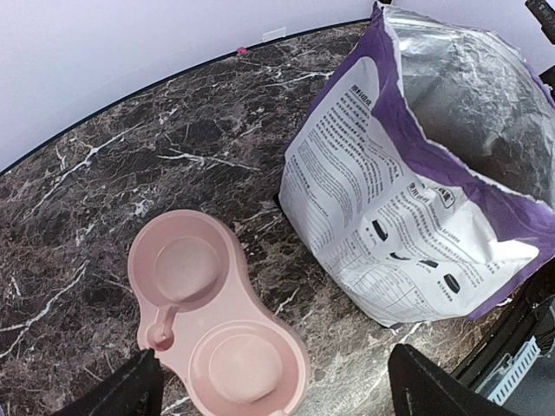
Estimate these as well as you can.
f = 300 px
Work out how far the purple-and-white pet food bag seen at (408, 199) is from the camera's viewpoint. Depth: 187 millimeters.
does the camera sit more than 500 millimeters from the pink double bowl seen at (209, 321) Nope
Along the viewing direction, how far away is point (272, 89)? 531 millimeters from the camera.
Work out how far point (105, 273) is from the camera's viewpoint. About 378 millimeters from the camera.
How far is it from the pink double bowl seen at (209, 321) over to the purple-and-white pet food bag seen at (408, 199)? It's about 245 millimeters.
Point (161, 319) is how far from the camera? Its depth is about 316 millimeters.
